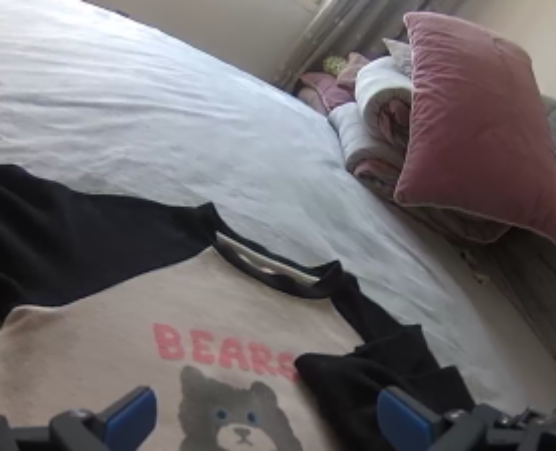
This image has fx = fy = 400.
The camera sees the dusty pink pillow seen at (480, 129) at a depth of 72.7 cm.
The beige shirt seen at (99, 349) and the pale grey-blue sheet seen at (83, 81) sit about 44.1 cm from each other.
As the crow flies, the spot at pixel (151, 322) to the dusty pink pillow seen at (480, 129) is 74.3 cm.
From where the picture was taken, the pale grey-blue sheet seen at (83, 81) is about 48.8 cm away.
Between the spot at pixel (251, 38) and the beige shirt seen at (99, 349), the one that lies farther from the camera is the spot at pixel (251, 38).
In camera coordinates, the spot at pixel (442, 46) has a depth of 84.6 cm.
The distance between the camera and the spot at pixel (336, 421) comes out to 23.3 cm.
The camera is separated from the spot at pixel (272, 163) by 62.8 cm.
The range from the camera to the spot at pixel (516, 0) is 163.9 cm.
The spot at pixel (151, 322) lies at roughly 22.6 cm from the camera.
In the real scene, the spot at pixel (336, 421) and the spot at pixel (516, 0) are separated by 234.0 cm, point to point.
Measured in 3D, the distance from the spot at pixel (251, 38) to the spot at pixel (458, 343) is 210.2 cm.
